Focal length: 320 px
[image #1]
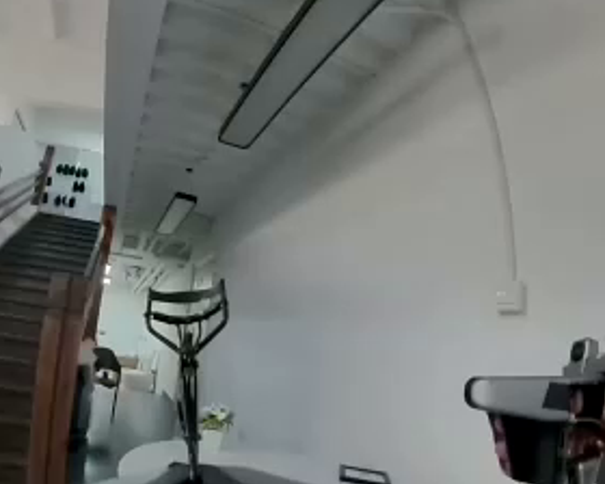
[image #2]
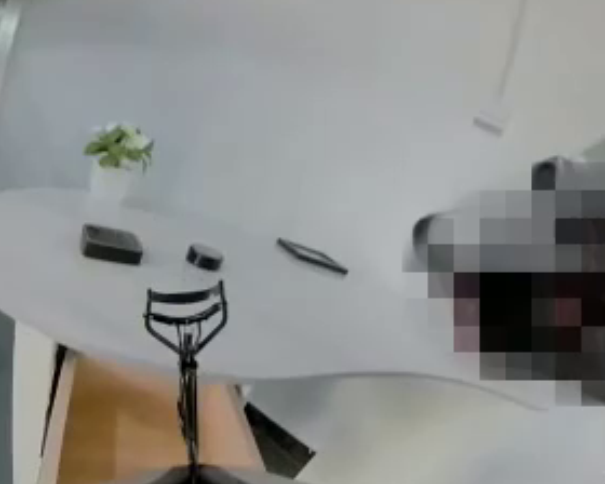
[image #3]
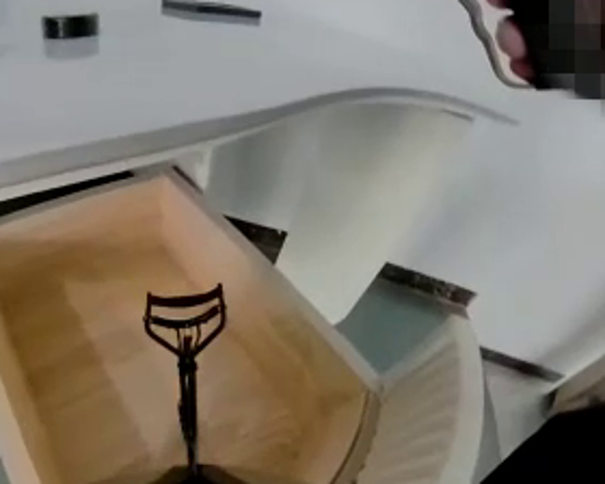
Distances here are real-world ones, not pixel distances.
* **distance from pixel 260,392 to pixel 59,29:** 0.37m.
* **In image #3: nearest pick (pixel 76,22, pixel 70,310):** Pixel 76,22.
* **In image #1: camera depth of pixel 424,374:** 1.19m.
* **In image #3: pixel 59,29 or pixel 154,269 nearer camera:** Pixel 59,29.
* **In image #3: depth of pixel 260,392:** 0.29m.
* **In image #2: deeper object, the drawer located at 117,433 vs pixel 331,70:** Pixel 331,70.
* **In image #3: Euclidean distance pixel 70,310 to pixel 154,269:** 0.10m.
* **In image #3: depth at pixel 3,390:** 0.13m.
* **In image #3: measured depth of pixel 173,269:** 0.34m.
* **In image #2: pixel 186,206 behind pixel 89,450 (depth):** 1.04m.
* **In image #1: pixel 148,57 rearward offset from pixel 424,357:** 0.33m.
